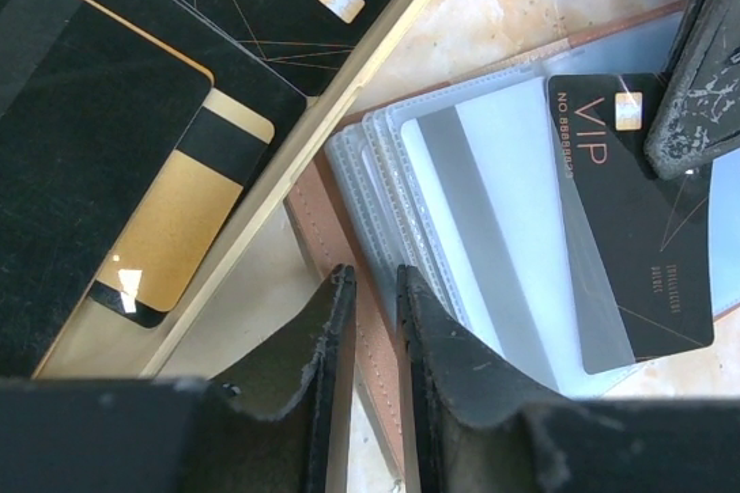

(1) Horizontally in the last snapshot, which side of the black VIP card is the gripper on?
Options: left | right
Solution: left
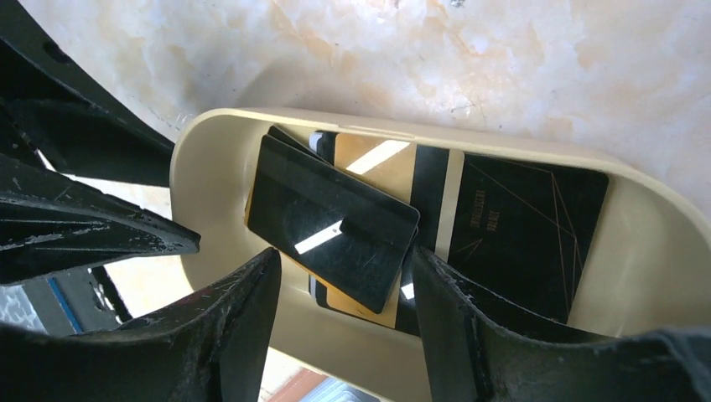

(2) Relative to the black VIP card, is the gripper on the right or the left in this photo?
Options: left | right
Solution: left
